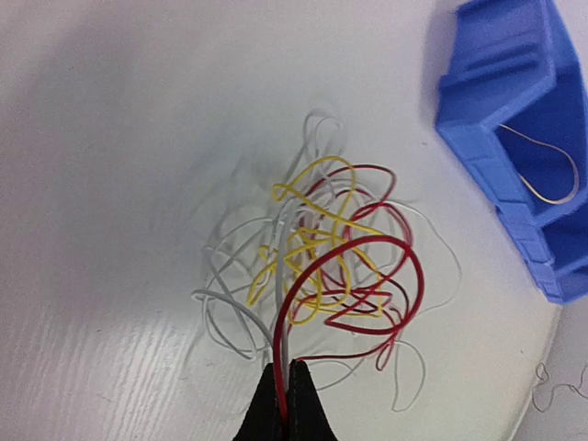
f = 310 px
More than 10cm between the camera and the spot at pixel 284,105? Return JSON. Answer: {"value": true}
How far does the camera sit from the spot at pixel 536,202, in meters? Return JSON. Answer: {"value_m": 0.24}
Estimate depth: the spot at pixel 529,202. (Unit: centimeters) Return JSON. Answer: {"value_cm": 23}
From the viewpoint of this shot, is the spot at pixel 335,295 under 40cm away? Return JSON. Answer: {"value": true}
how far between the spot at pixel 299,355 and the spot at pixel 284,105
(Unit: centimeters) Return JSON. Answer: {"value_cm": 15}
